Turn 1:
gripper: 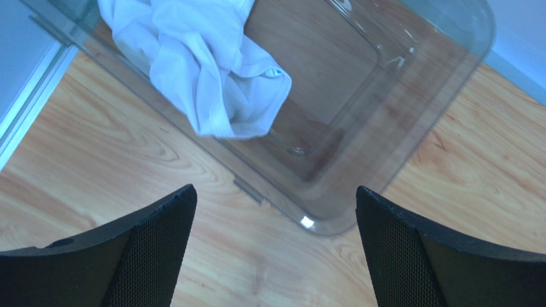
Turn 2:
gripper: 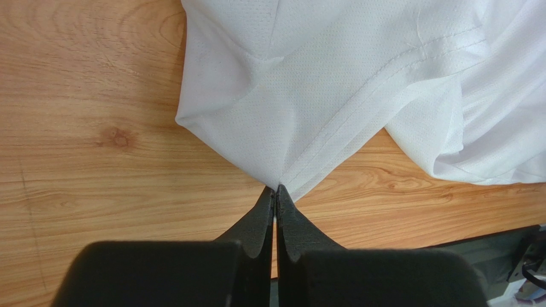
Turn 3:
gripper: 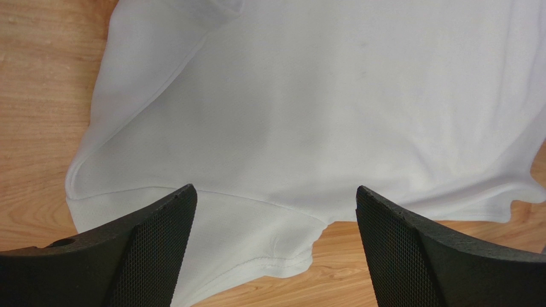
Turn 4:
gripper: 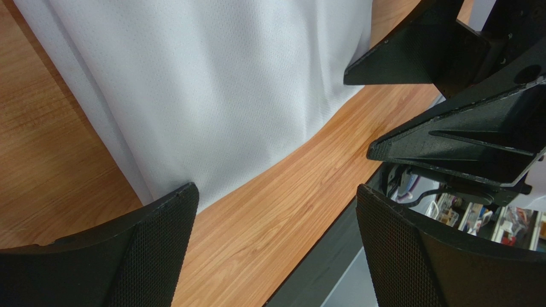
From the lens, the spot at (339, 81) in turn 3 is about 212 mm away.
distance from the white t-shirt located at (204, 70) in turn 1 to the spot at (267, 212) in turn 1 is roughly 183 mm
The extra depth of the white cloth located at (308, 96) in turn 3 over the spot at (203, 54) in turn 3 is 41 mm.
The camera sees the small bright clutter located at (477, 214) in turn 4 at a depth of 4058 mm.
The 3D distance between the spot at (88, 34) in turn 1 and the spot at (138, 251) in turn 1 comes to 335 mm.
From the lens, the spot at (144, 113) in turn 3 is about 161 mm away.
